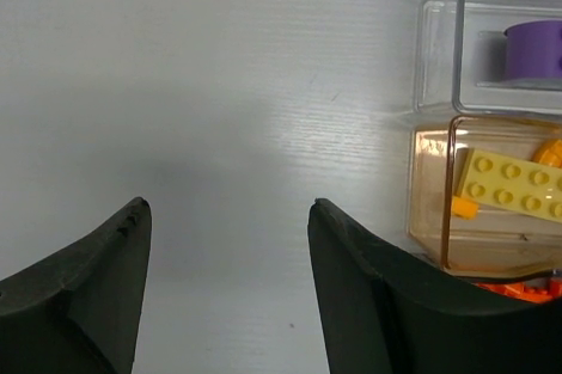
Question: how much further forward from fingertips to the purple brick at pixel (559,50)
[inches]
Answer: 4.7 inches

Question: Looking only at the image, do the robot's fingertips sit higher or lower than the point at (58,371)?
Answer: Higher

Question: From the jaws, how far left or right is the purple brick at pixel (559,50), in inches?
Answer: 7.0 inches to the right

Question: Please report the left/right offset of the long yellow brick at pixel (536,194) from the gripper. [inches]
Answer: 7.1 inches to the right

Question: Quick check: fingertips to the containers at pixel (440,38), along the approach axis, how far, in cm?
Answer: 15.8 centimetres

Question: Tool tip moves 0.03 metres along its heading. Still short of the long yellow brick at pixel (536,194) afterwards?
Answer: Yep

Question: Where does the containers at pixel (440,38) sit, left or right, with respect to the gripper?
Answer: Right

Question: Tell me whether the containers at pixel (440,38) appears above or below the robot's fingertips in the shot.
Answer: Above

